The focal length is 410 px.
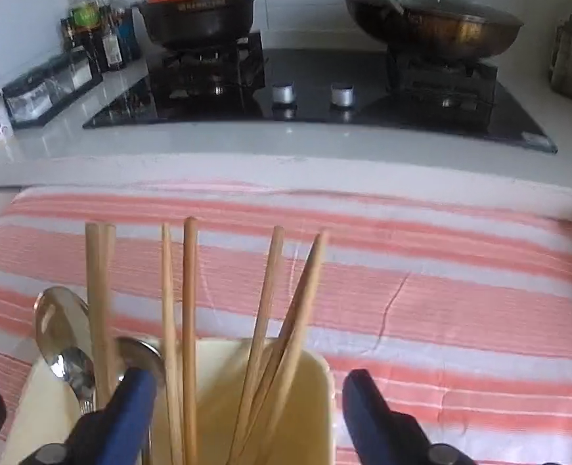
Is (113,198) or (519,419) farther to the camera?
(113,198)

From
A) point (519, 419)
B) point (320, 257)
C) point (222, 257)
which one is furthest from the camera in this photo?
point (222, 257)

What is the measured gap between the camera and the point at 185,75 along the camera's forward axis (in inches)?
26.91

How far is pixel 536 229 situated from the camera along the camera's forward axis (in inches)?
17.54

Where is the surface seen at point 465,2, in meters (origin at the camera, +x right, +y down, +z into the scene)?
(0.303, -0.382, 0.542)

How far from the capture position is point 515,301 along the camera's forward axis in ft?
1.19

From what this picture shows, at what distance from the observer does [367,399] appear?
0.330ft

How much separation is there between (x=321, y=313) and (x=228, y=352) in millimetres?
177

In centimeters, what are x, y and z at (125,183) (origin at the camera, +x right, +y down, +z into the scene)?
(-22.5, -7.2, 53.9)

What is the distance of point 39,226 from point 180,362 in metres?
0.42

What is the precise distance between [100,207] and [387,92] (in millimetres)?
491

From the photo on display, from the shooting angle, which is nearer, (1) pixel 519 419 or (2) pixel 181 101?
(1) pixel 519 419

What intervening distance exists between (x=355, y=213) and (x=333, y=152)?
81mm

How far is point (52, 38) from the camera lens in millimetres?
777

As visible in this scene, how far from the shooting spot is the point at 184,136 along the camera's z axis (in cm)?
54.3

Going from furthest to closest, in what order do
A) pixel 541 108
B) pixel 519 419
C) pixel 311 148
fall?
pixel 541 108, pixel 311 148, pixel 519 419

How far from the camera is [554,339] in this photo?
32.2 cm

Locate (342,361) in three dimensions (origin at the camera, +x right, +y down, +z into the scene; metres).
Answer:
(0.049, 0.107, 0.324)

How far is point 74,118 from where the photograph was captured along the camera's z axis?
2.158ft

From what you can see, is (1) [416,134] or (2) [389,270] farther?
(1) [416,134]

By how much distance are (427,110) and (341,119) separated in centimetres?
15.1

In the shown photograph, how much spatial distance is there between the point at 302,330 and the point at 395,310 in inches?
7.82

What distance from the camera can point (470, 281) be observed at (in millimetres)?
388
